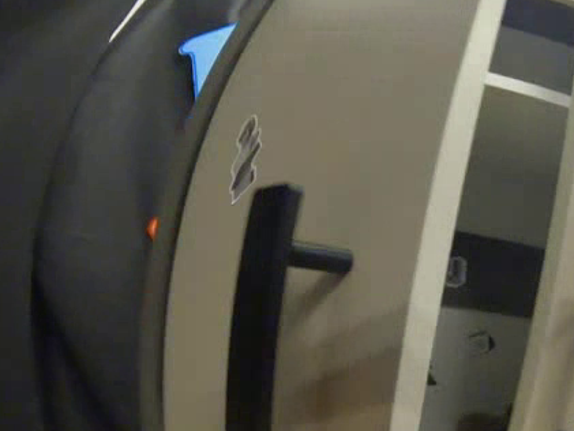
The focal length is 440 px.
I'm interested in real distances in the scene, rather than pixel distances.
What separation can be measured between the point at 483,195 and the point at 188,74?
2.832 ft

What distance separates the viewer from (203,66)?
1.091 m

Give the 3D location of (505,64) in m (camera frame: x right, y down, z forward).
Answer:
(0.284, -0.273, 0.563)

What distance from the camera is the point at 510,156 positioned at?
503mm

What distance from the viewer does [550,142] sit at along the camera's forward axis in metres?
0.428

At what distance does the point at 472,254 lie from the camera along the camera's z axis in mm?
589

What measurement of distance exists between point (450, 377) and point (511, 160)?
364 millimetres

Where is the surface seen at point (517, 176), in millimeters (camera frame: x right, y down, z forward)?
(317, -76, 561)

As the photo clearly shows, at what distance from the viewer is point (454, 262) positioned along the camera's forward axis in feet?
1.934

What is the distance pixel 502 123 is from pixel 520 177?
176 millimetres

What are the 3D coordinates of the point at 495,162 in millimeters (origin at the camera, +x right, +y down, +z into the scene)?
(271, -91, 543)

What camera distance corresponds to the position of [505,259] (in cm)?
58.3

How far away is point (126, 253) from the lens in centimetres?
97.5

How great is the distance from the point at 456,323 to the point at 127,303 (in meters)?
0.730

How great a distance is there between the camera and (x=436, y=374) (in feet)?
1.832

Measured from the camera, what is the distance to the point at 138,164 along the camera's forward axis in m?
1.025
